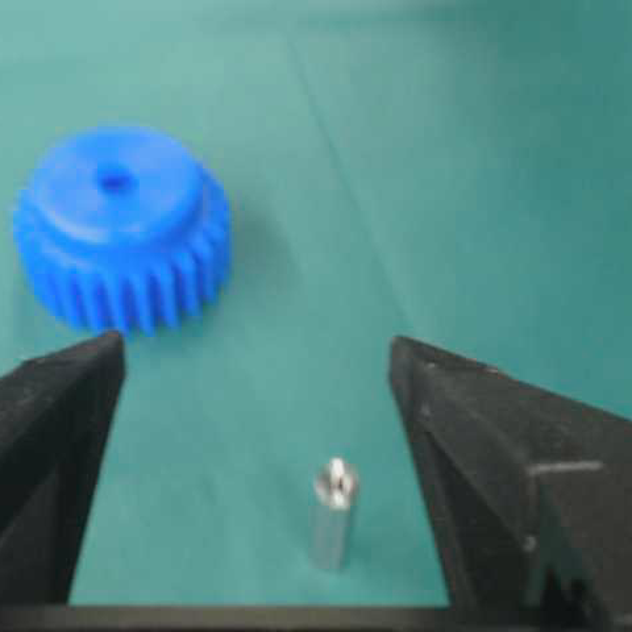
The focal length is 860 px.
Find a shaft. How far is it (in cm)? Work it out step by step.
Location: (332, 515)
Edges: (314, 510), (350, 517)
Size in pixels = √((350 - 314)² + (517 - 510)²) = 37 px
Actual size ≈ 1.0 cm
Distance = focal length · actual size / size in pixels = 860 · 1.0 / 37 = 23.2 cm
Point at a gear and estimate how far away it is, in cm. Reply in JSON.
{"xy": [123, 228], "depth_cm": 29.4}
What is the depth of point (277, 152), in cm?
38.7
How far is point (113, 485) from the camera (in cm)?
28.0
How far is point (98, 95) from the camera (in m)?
0.414
